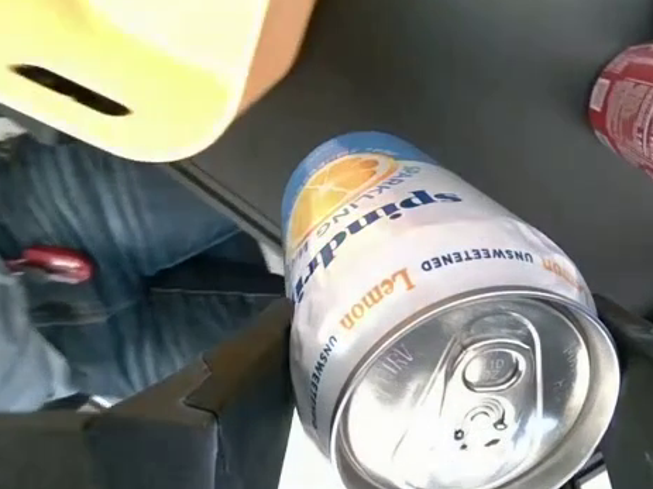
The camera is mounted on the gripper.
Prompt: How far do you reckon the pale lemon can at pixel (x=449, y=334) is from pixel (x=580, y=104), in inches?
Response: 9.8

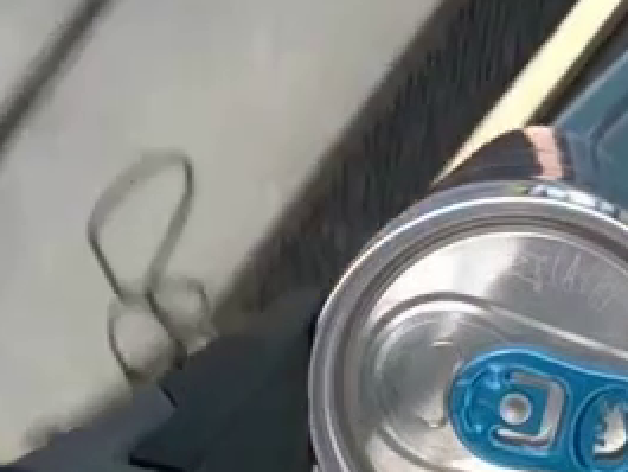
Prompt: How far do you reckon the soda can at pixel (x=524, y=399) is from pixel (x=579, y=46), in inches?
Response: 14.3

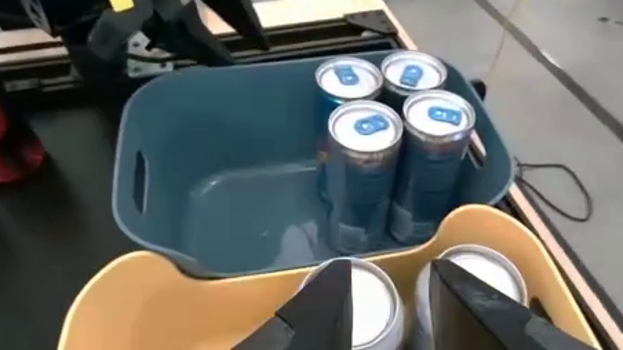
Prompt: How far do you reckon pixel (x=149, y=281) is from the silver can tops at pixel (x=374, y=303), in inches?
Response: 5.1

